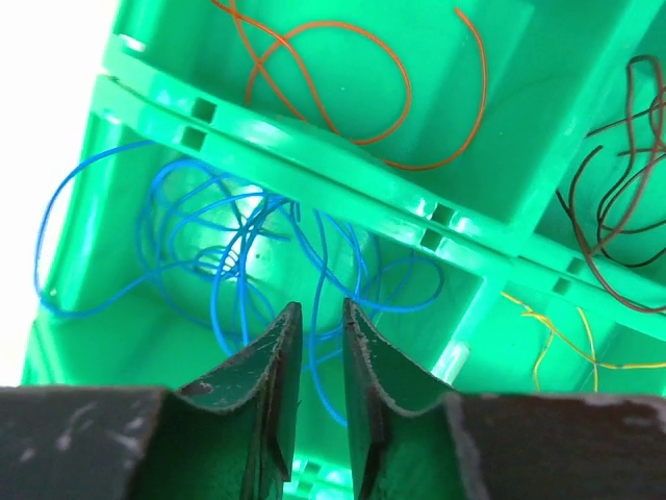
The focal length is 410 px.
Straight-line range from the fingertips to the green tray at (554, 51): 5 in.
